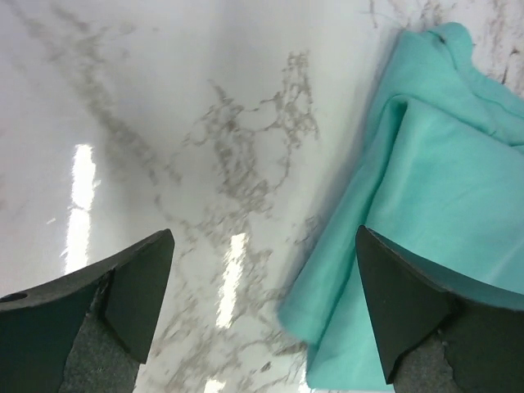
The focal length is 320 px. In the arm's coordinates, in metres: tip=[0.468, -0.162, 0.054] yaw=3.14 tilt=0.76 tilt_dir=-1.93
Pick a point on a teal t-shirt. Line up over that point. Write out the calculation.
Teal t-shirt: at (437, 182)
Going straight down, the gripper lands at: (242, 218)
Offset right in the picture: about 0.111 m
Offset up in the picture: about 0.020 m
Picture right, in the arm's axes = (cos(yaw), sin(yaw)) = (cos(3.14), sin(3.14)) = (-1.000, 0.002)
Picture up, in the arm's axes = (-sin(yaw), cos(yaw)) = (-0.002, -1.000)
Move = offset right * picture right + offset up * picture up = 0.111 * (-1.000, 0.002) + 0.020 * (-0.002, -1.000) = (-0.111, -0.020) m
New position = tip + move = (0.468, -0.162) + (-0.111, -0.020) = (0.357, -0.182) m
Length of the move = sqrt((-0.111)^2 + (-0.020)^2) = 0.113 m
Lined up to begin with (within 0.02 m)? 0.113 >= 0.02, so no
